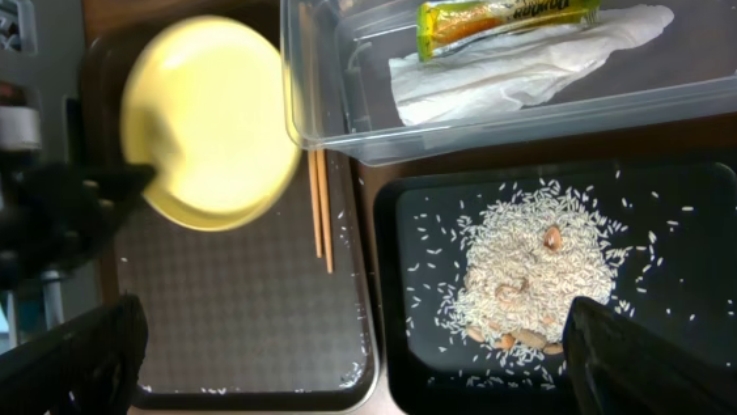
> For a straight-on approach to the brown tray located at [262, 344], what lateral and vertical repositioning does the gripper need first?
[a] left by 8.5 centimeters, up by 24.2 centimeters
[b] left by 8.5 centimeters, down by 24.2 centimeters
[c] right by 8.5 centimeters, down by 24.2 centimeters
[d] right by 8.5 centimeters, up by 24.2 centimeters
b
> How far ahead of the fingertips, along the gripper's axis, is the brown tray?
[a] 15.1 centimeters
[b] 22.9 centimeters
b
